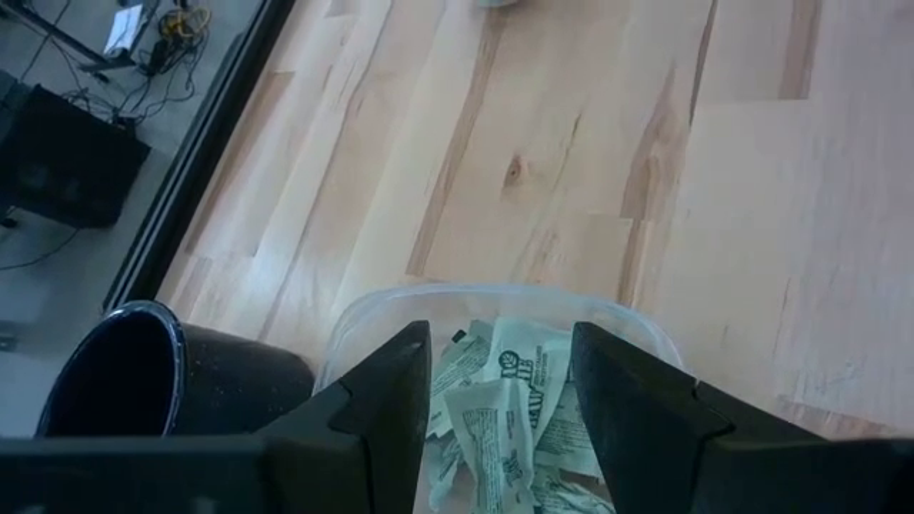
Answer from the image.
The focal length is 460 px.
Q: How far forward is the black cup seen at (116, 373), measured from the fingertips along where the gripper points in mm? Digits only.
A: 98
Q: In the camera on the hand, the black cup seen at (116, 373) is how much up or down from the gripper center line in mm? Digits only. Count up as positive.
A: -75
Q: What's the left-right separation from the fingertips to the black cup seen at (116, 373) in mm? Digits only. Count right as positive.
A: -183
